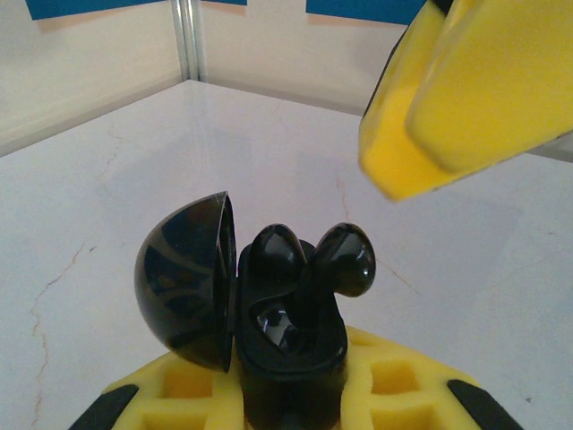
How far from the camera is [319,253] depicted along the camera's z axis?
0.069m

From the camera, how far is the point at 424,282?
0.940 ft

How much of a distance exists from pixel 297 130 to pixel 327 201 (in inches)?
6.87

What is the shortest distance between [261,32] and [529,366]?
23.86 inches

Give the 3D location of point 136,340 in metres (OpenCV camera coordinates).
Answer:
(-0.102, 0.086, 0.236)

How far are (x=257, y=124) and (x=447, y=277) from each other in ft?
1.126

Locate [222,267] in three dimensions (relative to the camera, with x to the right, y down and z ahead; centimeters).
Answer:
(-1.3, 1.1, 6.8)

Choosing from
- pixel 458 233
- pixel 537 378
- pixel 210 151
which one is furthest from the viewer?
pixel 210 151

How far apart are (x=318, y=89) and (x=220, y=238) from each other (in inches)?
23.71

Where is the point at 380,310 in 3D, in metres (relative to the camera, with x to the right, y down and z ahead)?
(0.070, 0.073, 0.263)

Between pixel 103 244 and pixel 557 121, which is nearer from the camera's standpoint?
pixel 557 121

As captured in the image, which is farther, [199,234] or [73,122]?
[73,122]

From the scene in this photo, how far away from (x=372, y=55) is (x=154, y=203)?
0.413m

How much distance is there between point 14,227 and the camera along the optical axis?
32.1cm

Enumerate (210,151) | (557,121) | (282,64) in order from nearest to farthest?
(557,121), (210,151), (282,64)

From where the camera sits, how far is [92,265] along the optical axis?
0.288m

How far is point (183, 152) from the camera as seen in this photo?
44.5cm

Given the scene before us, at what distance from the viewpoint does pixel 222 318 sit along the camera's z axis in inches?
2.46

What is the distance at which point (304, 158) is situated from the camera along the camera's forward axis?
44.3cm

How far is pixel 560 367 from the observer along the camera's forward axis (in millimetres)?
231

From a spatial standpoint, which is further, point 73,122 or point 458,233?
point 73,122

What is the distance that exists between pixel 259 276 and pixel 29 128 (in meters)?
0.535

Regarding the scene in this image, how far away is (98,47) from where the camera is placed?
0.527 m
